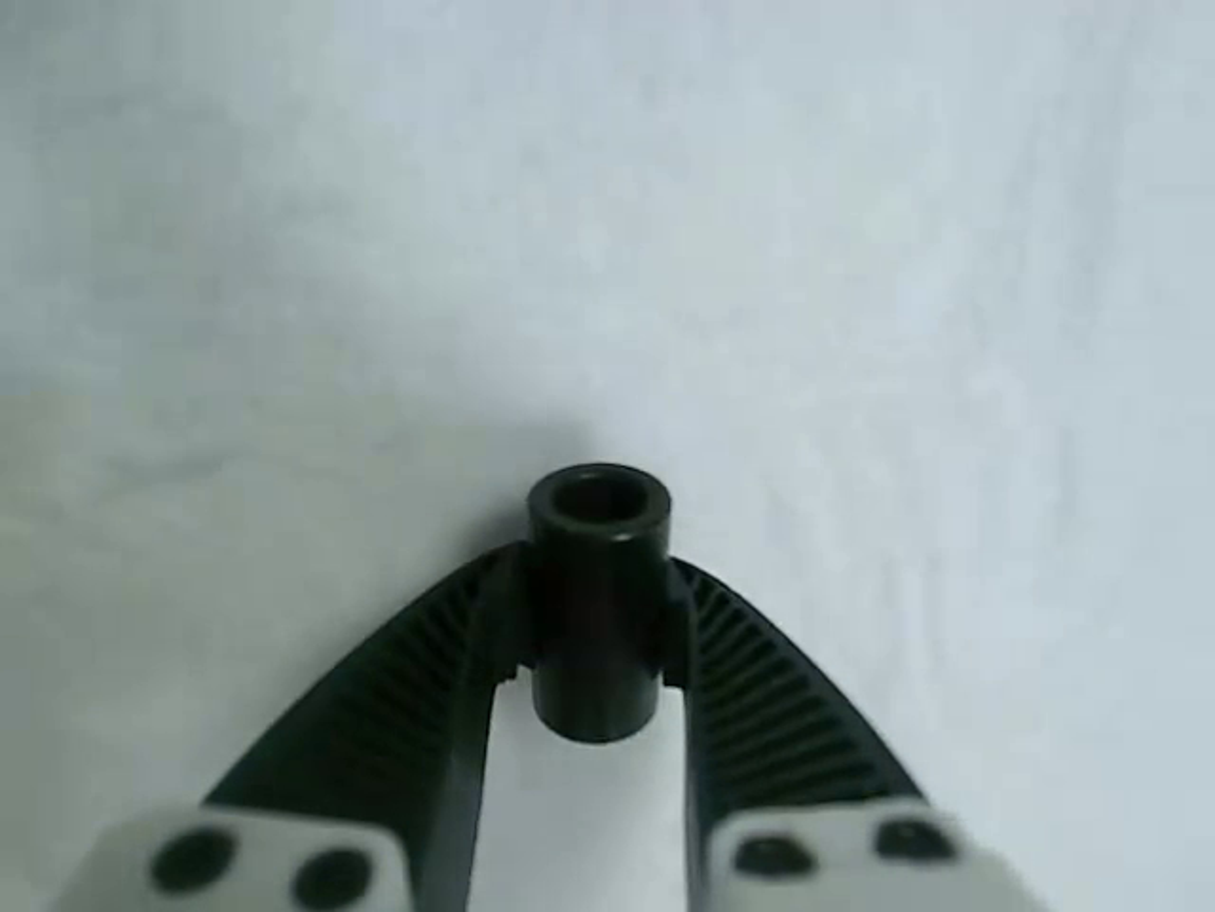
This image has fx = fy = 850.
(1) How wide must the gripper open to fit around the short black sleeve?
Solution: roughly 2.3 cm
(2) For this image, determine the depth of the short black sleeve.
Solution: roughly 11.7 cm
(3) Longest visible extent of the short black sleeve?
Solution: roughly 4.0 cm
